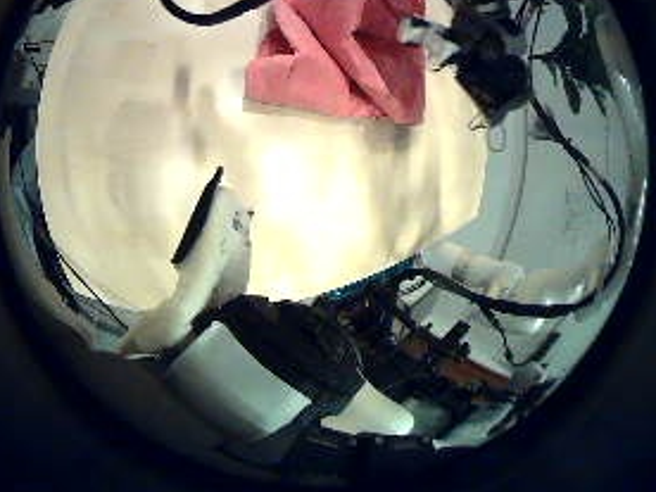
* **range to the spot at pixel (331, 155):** 22 centimetres.
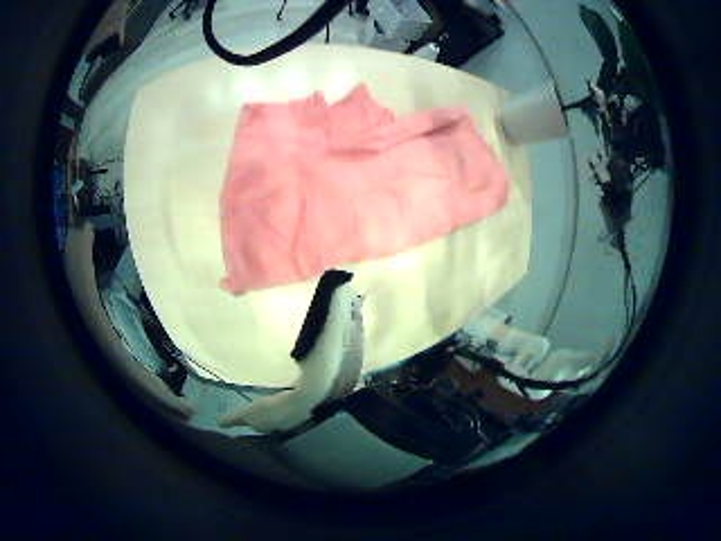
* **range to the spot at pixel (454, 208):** 35 centimetres.
